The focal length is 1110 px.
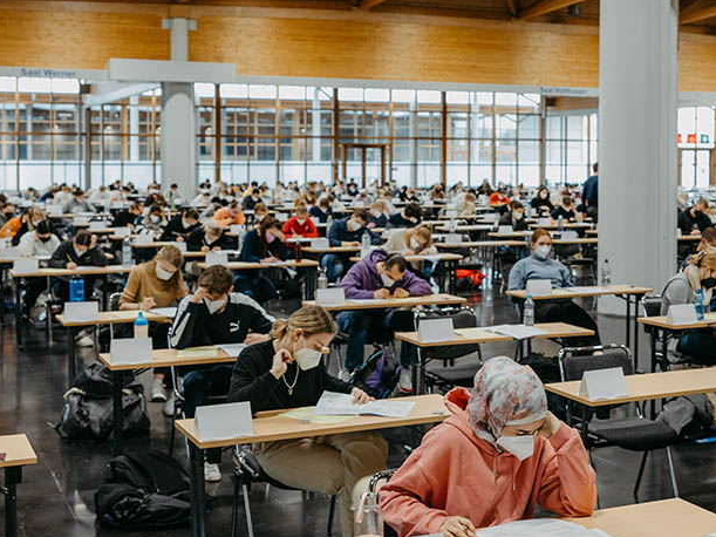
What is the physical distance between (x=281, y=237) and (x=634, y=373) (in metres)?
7.00

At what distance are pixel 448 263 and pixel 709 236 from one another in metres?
6.58

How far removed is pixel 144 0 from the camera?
2427 cm

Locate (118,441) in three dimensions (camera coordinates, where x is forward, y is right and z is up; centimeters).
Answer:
(693, -147, -107)

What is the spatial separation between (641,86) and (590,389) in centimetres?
822

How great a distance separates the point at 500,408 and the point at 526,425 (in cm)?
11

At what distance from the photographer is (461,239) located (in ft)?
52.3

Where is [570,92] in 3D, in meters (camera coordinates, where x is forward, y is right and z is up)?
(27.17, 5.21, 4.33)

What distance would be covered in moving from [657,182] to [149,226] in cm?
776

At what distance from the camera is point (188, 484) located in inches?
251

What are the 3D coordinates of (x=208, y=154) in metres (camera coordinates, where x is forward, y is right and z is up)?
(33.51, -4.45, 3.39)

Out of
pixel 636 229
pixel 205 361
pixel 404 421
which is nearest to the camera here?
pixel 404 421

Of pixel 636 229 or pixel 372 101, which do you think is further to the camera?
pixel 372 101

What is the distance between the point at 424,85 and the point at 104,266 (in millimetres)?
15600

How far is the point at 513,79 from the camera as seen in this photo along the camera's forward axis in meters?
26.8

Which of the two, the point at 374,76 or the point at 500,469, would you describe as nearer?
the point at 500,469

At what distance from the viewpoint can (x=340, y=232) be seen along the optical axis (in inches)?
594

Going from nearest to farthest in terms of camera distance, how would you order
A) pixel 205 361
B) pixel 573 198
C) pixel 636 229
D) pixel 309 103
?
pixel 205 361 → pixel 636 229 → pixel 573 198 → pixel 309 103

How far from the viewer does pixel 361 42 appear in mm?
25780

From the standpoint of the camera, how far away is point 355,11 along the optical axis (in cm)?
2557

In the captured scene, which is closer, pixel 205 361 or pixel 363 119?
pixel 205 361

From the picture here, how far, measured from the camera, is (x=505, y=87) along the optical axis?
26.8m

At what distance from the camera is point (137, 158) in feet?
112
